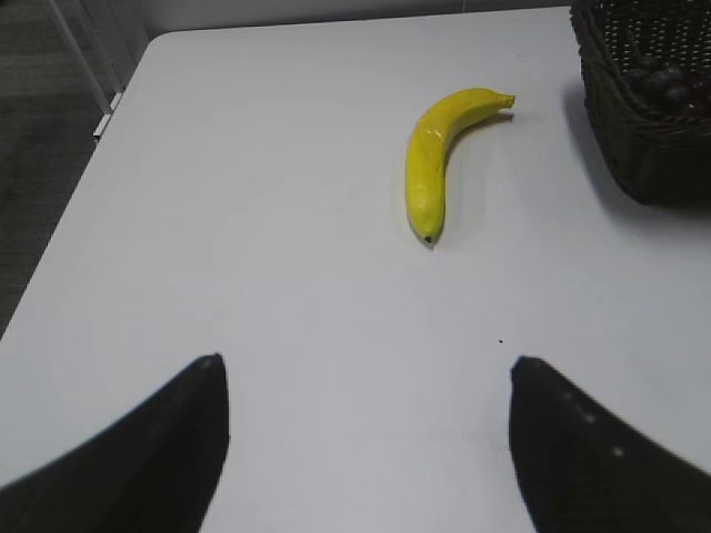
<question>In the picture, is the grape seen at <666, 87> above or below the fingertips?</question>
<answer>Above</answer>
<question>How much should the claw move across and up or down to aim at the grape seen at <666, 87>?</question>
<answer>Right 24.3 centimeters, up 3.5 centimeters</answer>
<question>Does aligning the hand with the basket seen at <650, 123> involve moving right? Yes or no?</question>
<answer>Yes</answer>
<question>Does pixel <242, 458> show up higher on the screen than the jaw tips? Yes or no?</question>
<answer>No</answer>
